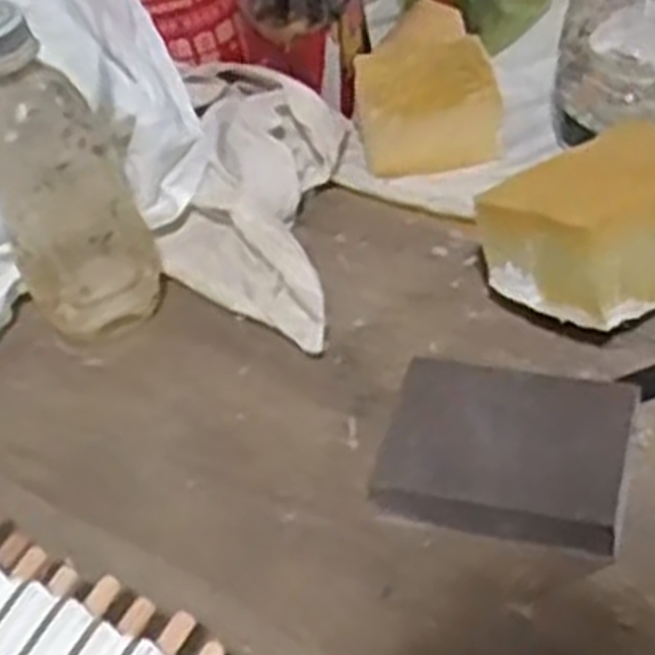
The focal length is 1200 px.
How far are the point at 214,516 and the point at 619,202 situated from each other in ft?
0.72

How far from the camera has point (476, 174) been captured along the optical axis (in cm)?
63.8

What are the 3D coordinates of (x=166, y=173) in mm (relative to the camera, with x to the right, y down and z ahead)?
(-79, -77, 599)

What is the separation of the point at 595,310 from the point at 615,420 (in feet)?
0.18

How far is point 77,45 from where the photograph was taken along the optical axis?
1.835 ft

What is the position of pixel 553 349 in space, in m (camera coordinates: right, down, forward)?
(0.103, 0.010, 0.538)

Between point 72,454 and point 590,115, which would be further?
point 590,115

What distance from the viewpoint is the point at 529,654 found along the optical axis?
0.44m

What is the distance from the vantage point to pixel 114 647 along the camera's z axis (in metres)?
0.43

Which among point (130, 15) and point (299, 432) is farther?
point (130, 15)

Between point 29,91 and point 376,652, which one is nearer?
point 376,652

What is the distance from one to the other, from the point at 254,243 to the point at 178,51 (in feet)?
0.44

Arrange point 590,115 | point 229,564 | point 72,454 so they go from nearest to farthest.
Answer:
point 229,564 → point 72,454 → point 590,115

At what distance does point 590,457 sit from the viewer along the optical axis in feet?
1.53

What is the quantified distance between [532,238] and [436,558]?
0.14 m

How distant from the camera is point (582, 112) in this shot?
2.015 feet

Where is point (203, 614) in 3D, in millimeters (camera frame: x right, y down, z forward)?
(-49, 114, 484)

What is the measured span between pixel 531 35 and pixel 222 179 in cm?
23.0

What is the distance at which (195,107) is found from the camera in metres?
0.65

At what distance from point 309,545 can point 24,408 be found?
0.16 metres

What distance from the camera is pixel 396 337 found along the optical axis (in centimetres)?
55.6

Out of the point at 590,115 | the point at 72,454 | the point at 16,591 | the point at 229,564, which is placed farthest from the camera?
the point at 590,115

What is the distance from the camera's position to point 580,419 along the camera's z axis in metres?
0.48
